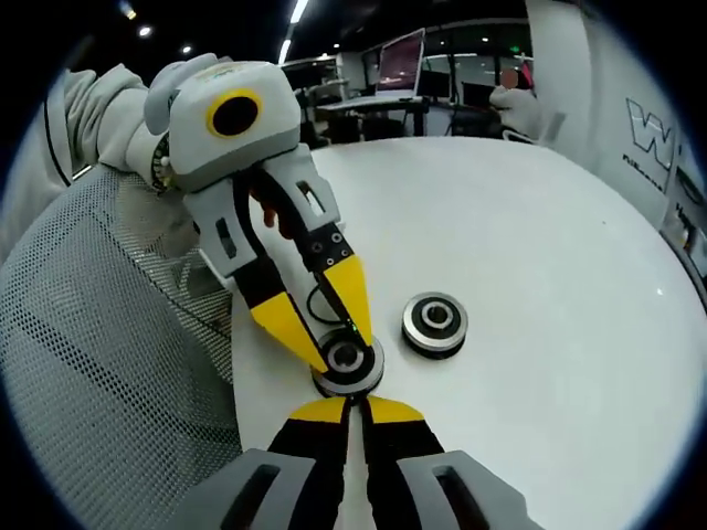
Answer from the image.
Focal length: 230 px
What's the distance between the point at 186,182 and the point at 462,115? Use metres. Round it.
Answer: 2.10
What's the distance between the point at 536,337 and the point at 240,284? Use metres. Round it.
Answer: 0.20
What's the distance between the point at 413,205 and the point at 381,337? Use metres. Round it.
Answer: 0.18
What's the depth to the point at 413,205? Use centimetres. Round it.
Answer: 27
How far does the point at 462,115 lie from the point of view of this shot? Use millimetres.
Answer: 1423
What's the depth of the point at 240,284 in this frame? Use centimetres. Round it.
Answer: 11
